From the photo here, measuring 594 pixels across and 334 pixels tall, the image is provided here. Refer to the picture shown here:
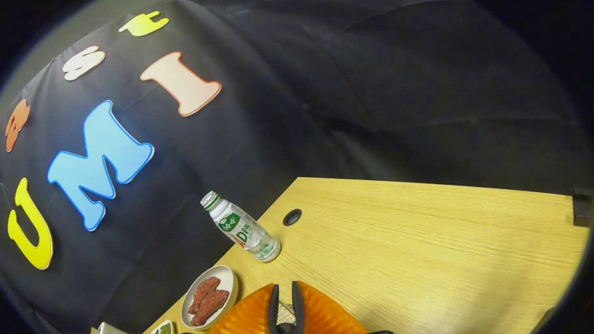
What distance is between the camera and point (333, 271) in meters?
0.271

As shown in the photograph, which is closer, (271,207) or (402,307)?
(402,307)

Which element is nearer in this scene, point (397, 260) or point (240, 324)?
point (240, 324)

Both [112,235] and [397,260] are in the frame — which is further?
[112,235]

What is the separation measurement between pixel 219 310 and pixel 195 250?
0.914 ft

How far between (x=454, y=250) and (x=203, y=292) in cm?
50.0

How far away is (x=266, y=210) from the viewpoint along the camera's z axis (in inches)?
24.12

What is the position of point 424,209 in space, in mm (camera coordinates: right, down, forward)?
(191, 64, 268)

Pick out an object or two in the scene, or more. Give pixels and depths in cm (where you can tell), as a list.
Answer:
- orange plate (329, 316)
- bottle (242, 228): 35.1 cm
- pale wooden table (417, 250): 21.8 cm

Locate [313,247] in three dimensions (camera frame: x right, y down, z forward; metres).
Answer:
(0.031, 0.161, 0.348)

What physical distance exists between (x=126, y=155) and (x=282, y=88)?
53.5 centimetres

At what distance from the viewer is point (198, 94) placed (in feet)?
1.901

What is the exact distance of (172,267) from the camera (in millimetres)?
480

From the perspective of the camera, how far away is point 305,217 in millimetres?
455

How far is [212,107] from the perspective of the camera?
23.63 inches

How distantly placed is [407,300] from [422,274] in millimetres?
40

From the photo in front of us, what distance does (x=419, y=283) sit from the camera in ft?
0.574

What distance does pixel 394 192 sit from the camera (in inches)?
13.59
